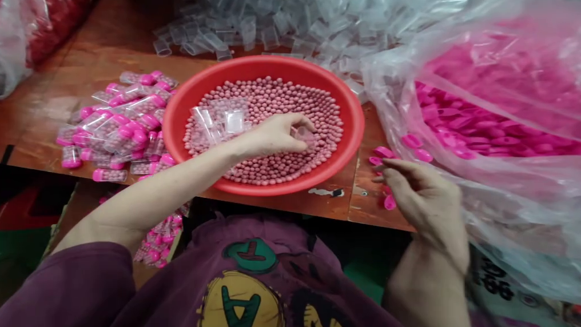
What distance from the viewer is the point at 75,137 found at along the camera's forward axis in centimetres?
28.3

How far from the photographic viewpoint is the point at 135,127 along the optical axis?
305mm

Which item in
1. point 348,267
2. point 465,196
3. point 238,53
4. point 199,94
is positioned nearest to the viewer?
point 199,94

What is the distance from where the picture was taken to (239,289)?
175 millimetres

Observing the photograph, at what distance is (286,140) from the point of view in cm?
25.2

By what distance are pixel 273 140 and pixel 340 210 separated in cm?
26.6

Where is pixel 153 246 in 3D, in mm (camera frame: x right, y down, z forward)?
(-482, 395, 531)

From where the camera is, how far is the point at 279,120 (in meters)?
0.25

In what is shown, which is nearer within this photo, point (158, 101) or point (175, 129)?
point (175, 129)

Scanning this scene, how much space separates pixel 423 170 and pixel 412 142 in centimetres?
16.6

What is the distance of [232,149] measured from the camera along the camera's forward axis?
0.22 metres

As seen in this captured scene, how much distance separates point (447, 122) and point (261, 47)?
1.557 feet

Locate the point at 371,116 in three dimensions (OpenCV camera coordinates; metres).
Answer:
(0.174, -0.139, 0.471)

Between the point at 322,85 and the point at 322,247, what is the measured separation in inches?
17.21

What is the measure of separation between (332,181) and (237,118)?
0.26 meters

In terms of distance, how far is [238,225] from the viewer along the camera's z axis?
0.37 metres

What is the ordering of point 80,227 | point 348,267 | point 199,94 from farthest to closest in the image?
point 348,267 > point 199,94 > point 80,227

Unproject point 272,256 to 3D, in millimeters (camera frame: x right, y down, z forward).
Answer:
(-27, 180, 254)

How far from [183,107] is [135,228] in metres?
0.27

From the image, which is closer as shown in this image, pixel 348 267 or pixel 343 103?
pixel 343 103

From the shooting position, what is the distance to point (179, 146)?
284 mm

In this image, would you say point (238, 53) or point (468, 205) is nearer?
point (468, 205)

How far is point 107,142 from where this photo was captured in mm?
288
